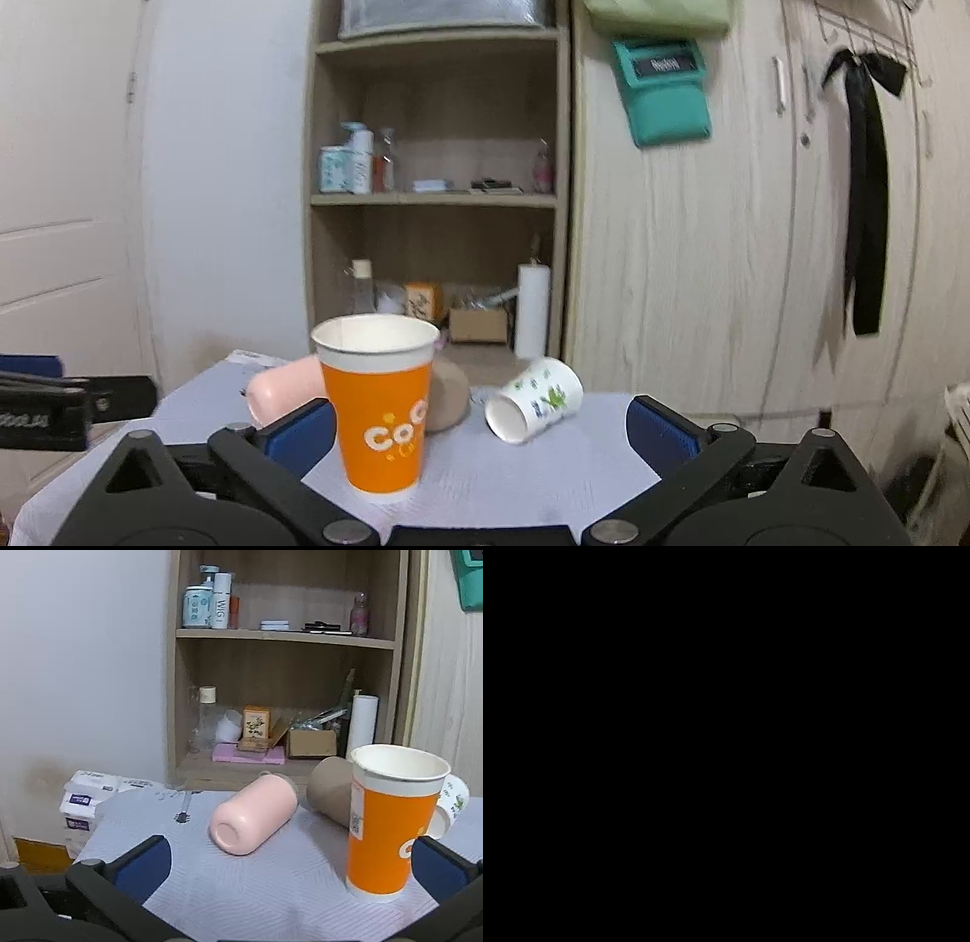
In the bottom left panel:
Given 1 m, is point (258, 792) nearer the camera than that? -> Yes.
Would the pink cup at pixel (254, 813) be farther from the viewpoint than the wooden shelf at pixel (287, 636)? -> No.
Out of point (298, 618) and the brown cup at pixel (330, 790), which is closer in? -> brown cup at pixel (330, 790)
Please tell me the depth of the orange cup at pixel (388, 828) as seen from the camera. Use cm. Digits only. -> 27.8
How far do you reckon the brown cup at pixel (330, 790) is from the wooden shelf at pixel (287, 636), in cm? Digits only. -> 40.6
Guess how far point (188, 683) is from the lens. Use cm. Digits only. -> 88.3
